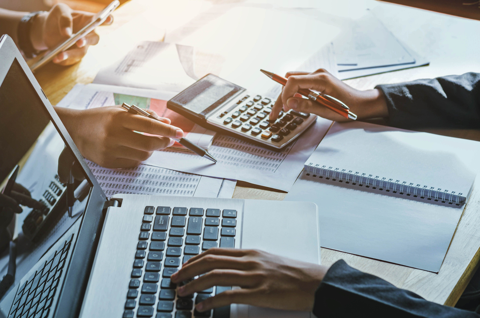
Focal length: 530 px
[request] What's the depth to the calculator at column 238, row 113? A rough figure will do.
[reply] 68 centimeters
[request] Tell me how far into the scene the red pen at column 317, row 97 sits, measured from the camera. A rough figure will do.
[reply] 68 centimeters
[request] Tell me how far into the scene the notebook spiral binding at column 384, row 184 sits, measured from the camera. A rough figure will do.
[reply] 57 centimeters
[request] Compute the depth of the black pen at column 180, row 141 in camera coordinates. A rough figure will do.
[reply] 65 centimeters
